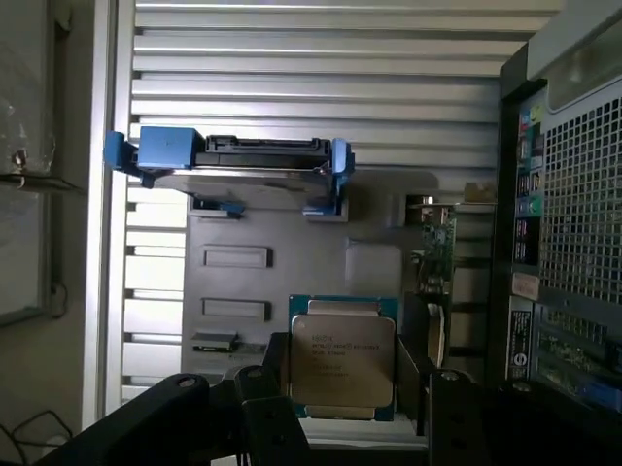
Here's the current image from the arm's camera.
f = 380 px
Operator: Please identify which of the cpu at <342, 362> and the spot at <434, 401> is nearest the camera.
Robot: The spot at <434, 401>.
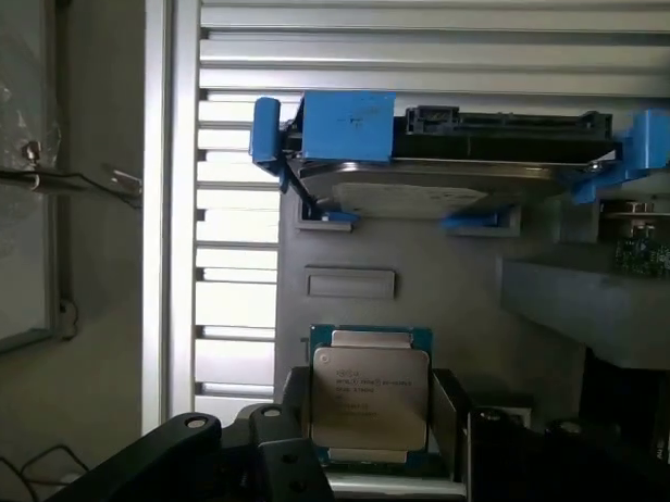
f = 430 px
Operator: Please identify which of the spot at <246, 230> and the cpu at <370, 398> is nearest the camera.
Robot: The cpu at <370, 398>.
